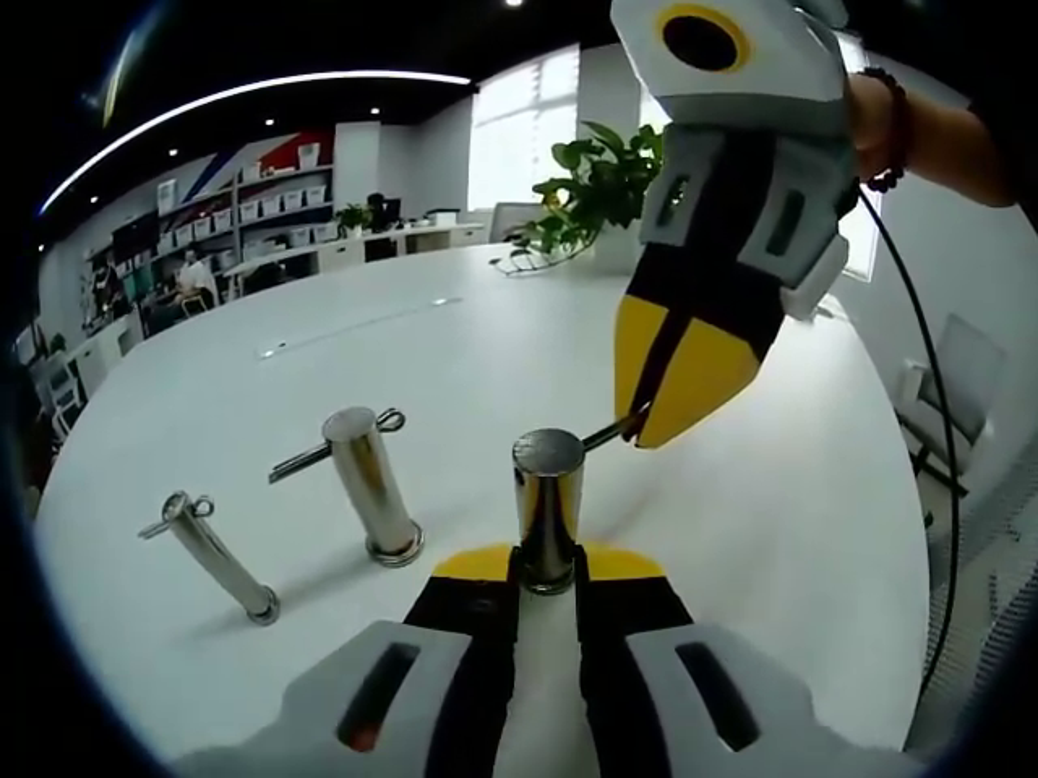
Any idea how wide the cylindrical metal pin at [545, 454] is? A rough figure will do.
About 2 cm.

